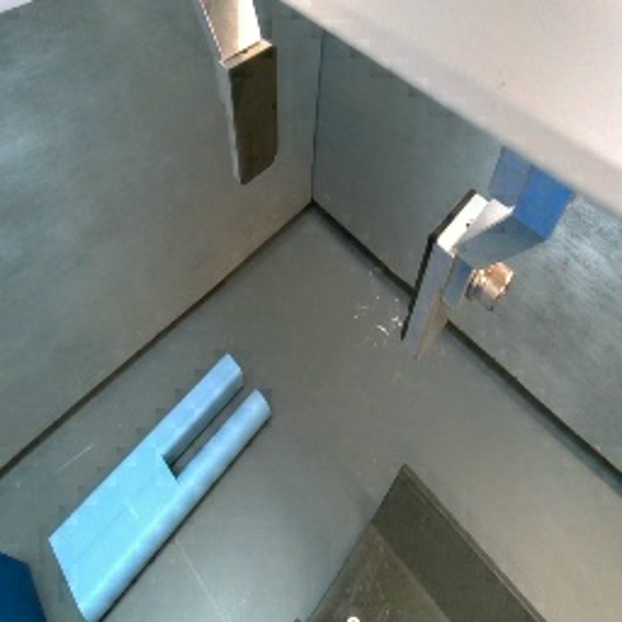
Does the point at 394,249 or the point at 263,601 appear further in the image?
the point at 394,249

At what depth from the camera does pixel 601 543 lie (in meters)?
0.262

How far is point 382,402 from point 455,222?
8.31 inches

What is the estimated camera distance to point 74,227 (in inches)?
11.62

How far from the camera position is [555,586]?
0.818ft

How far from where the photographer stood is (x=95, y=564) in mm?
236

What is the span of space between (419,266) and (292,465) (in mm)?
178

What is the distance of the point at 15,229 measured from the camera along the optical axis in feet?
0.905

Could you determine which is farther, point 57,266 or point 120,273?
point 120,273

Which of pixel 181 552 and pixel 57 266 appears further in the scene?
pixel 57 266

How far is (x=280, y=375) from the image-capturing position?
32.2cm

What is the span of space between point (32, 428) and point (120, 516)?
0.321 feet

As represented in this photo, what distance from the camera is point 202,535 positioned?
26.4cm

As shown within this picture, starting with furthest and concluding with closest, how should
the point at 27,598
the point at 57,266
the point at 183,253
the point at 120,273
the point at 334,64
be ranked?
the point at 334,64 → the point at 183,253 → the point at 120,273 → the point at 57,266 → the point at 27,598

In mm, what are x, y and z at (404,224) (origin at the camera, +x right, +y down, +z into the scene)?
(95, -63, 359)

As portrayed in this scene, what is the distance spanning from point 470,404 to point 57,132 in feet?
1.187

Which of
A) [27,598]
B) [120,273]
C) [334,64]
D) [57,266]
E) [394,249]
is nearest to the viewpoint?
[27,598]

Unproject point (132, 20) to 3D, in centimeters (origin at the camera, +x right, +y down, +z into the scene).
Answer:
(-14.1, -18.1, 31.1)

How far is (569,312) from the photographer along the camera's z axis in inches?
11.52

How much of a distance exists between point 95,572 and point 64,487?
0.069 meters

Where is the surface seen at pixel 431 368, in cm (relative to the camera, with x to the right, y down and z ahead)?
(10.9, 3.5, 32.6)

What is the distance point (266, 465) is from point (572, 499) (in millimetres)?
225

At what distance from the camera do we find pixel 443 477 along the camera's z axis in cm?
28.3
